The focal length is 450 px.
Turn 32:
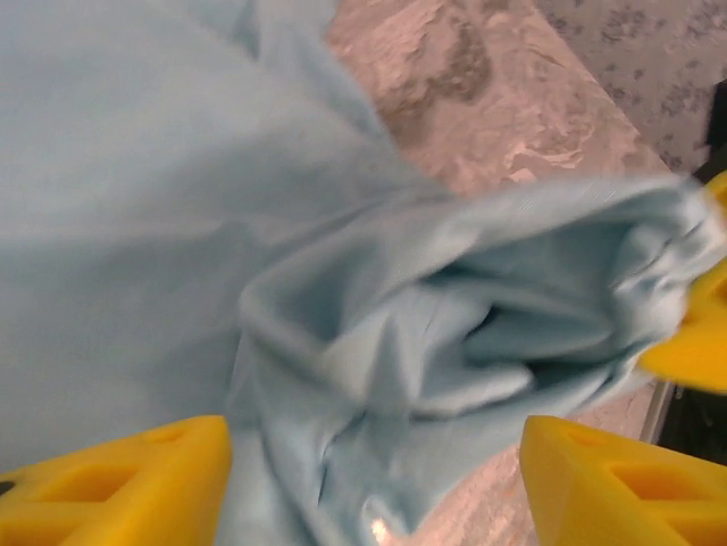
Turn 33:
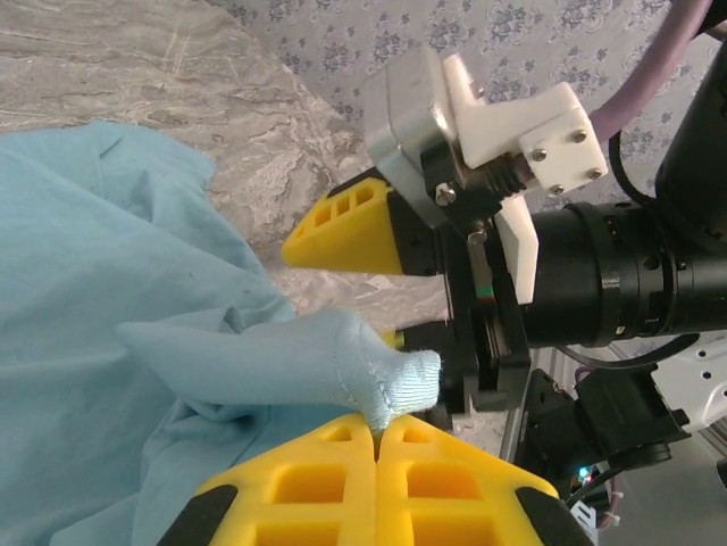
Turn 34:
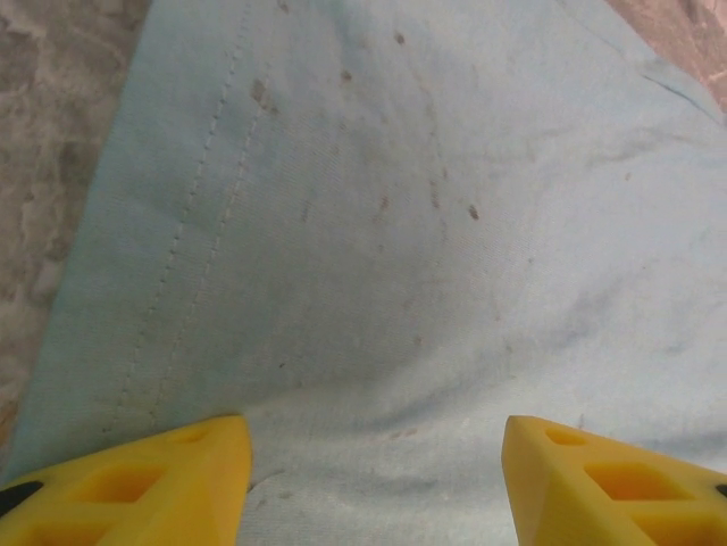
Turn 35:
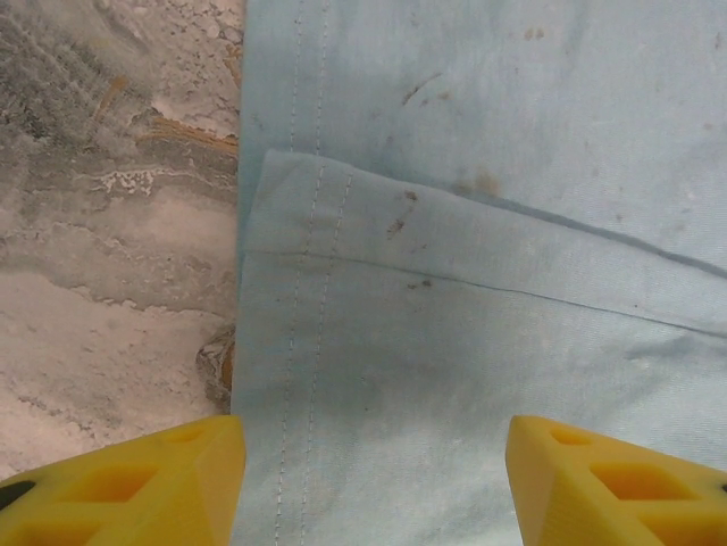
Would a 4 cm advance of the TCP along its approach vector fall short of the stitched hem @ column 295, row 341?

No

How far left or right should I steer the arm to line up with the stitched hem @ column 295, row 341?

Left: 2.1 cm

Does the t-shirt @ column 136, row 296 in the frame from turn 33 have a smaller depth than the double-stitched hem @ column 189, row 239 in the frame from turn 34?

No

